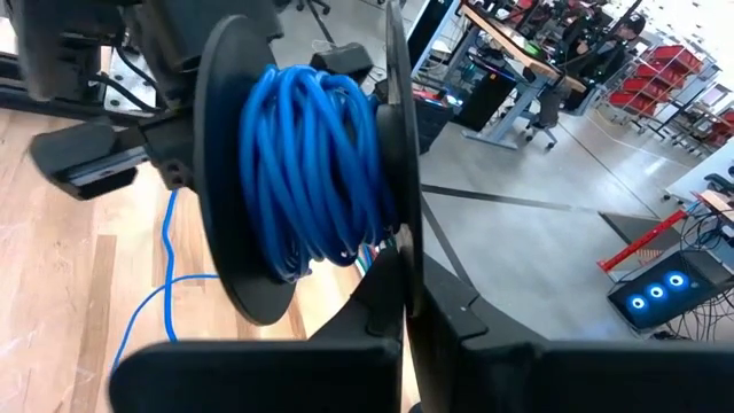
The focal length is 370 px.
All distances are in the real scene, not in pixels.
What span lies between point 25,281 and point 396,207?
1.087 feet

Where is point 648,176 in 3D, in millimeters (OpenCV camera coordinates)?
(3704, -349, 4769)

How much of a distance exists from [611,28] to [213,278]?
369.2 cm

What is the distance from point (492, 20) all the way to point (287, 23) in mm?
1763

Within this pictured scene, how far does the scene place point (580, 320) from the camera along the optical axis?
1966 mm

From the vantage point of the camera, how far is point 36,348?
9.98 inches

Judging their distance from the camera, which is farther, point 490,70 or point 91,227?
point 490,70

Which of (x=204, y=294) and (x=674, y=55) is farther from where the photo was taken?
(x=674, y=55)

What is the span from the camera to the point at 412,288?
0.08 meters

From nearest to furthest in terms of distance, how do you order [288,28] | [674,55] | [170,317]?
[170,317], [288,28], [674,55]

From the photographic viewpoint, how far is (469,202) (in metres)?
2.35

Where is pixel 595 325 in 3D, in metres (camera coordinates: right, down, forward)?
(1.260, 0.670, 1.997)

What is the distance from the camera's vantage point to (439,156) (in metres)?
2.64

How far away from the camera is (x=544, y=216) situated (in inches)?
106.04

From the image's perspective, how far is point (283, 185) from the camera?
0.292 ft

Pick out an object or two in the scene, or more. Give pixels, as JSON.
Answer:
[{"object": "black spool", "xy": [224, 172]}]

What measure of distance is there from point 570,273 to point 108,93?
8.165 feet

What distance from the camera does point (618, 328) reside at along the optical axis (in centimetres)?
207.2
